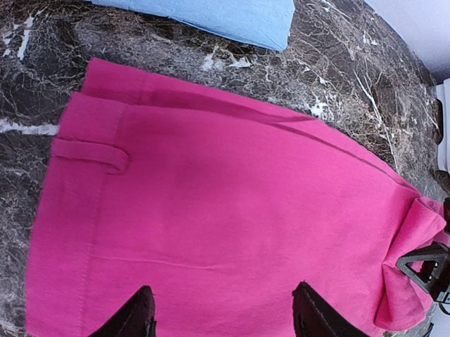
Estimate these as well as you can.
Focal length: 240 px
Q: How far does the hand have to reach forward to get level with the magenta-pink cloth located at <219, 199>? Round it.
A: Roughly 3 in
